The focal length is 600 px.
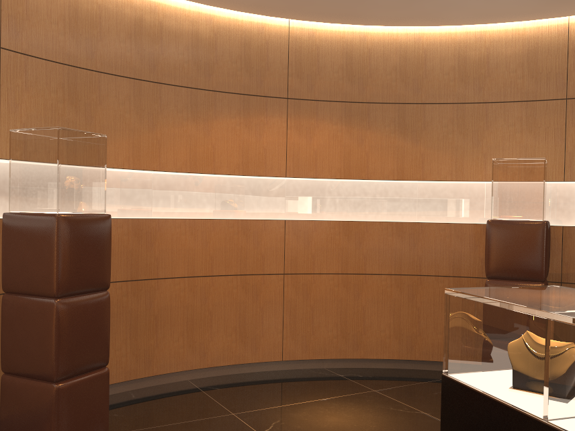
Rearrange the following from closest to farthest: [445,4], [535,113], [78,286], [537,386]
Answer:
[537,386] < [78,286] < [445,4] < [535,113]

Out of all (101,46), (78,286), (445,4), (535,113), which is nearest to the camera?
(78,286)

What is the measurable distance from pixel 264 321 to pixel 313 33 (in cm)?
277

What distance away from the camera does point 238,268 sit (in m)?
5.49

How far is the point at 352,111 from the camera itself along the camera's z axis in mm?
5770

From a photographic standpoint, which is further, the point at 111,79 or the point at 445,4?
the point at 445,4

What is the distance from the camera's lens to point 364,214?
19.0 ft

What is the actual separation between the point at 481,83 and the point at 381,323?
2485 millimetres

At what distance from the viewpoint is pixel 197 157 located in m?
5.27

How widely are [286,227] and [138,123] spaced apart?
1.67 metres

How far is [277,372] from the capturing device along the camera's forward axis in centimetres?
565

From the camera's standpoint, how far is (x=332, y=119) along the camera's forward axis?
575cm

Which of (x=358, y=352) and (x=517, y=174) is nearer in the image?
(x=517, y=174)

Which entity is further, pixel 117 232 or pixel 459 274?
pixel 459 274

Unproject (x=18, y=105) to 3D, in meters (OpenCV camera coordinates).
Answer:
(-1.87, -0.77, 4.13)

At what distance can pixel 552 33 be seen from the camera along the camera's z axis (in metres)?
5.45

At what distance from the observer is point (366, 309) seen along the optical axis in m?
5.80

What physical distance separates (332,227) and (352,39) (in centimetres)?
182

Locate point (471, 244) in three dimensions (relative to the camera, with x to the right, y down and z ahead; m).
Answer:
(1.76, 0.28, 5.70)

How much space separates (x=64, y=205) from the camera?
11.4ft

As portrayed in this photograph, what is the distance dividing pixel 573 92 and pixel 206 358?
408cm

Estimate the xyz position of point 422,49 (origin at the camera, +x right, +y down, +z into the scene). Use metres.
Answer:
(1.31, -1.60, 5.77)

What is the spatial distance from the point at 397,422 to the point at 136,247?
2486mm
